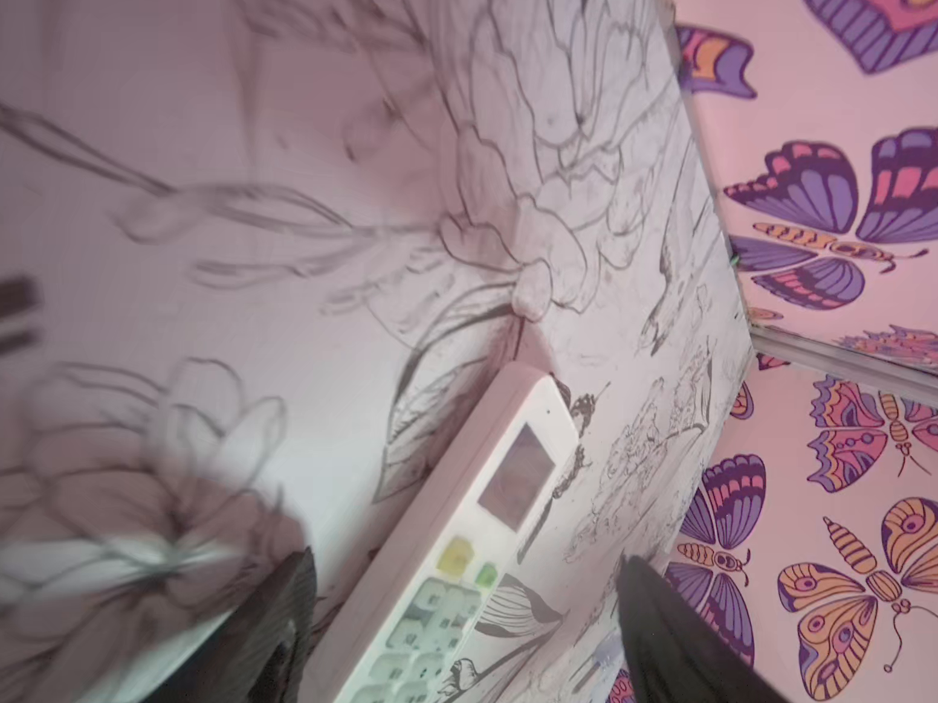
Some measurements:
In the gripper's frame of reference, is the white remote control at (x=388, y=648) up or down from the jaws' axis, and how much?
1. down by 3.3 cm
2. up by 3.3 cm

1.

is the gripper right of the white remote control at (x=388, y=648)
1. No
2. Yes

2.

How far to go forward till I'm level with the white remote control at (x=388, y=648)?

0.5 cm

